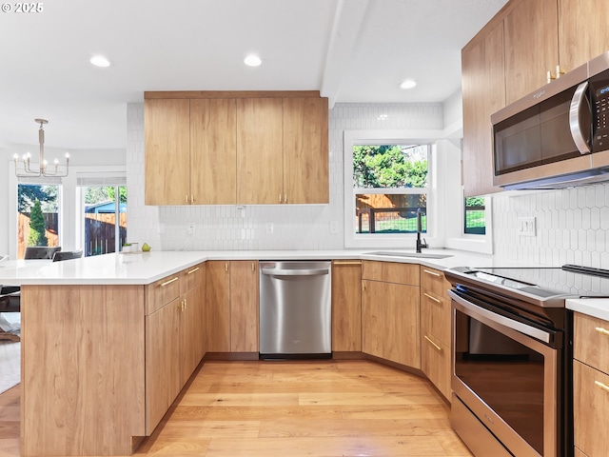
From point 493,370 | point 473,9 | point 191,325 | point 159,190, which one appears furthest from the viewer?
point 159,190

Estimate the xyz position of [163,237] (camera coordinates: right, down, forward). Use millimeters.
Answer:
(-1422, 91, 3705)

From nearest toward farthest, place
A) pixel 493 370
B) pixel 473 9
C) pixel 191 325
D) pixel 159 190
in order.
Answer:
pixel 493 370
pixel 473 9
pixel 191 325
pixel 159 190

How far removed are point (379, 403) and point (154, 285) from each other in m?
1.58

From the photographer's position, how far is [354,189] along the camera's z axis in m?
3.82

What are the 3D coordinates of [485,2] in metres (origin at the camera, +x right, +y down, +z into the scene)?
(1.03, -1.28, 2.08)

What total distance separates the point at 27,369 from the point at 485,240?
10.1 ft

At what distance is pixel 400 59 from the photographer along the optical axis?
2.78 metres

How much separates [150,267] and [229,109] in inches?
70.8

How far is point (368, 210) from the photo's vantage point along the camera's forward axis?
12.7ft

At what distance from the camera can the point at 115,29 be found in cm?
233

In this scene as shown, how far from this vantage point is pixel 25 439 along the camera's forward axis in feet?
5.92

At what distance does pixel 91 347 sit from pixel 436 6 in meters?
2.60

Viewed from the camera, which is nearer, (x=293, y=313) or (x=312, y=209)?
(x=293, y=313)

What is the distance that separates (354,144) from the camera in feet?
12.5

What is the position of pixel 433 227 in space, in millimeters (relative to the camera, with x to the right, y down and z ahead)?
(1322, -15, 3775)

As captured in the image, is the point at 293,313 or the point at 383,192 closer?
the point at 293,313

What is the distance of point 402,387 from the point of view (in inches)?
103

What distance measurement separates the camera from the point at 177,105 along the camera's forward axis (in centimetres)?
342

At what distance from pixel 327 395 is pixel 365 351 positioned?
0.69 metres

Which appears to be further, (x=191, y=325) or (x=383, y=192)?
(x=383, y=192)

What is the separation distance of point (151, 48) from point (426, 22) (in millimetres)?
1855

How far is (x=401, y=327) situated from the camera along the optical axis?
2.83m
